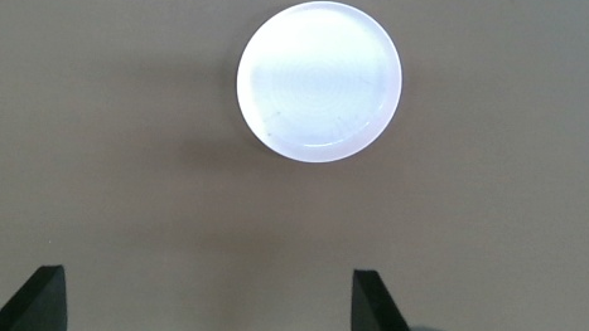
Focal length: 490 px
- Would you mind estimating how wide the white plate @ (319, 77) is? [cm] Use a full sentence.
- The white plate @ (319, 77) is approximately 18.5 cm in width.
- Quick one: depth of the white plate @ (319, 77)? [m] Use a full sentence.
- From where the picture was taken, the white plate @ (319, 77) is about 0.562 m away.
